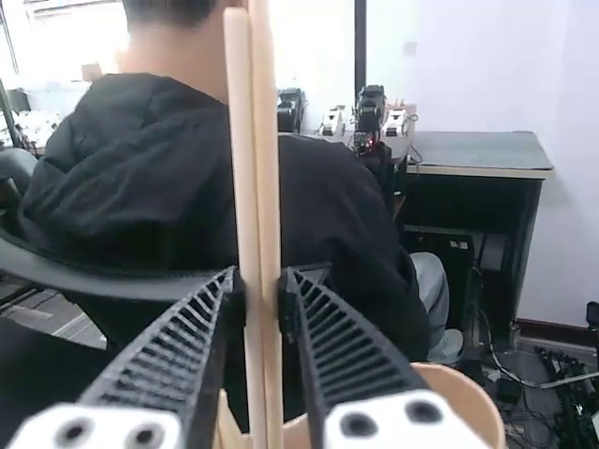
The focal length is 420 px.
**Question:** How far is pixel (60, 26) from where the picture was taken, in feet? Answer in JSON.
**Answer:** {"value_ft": 5.9}

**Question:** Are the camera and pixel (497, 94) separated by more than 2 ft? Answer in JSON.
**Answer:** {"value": true}

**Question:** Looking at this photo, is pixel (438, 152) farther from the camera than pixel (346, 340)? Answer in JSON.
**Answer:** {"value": true}

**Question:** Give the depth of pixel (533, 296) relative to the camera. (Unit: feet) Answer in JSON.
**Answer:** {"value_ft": 5.1}

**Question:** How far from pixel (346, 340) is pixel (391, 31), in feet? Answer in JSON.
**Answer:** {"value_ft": 5.1}

